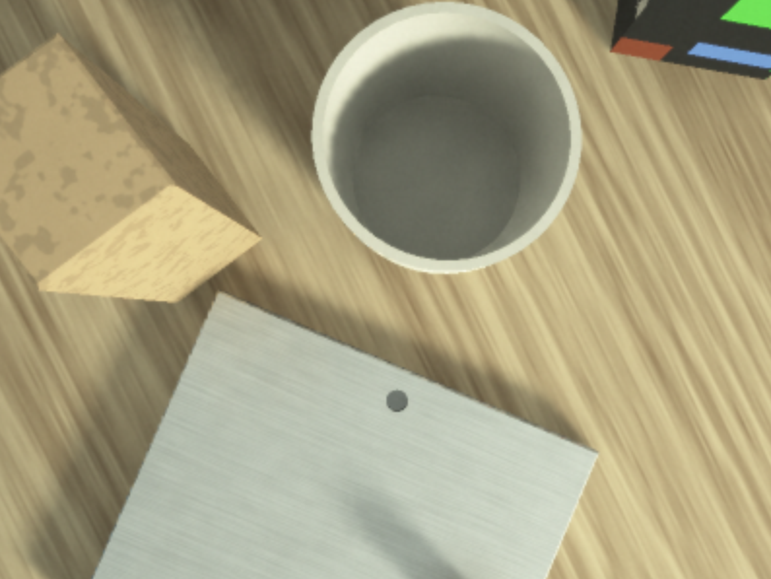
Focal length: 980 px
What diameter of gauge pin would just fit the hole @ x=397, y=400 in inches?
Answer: 0.2
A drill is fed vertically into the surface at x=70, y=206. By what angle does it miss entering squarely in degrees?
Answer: 0
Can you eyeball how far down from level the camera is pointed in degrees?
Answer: 88
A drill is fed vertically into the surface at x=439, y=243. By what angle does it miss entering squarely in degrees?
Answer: 0
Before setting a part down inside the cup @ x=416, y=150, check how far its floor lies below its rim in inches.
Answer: 2.4
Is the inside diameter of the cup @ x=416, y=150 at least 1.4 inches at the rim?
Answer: Yes.
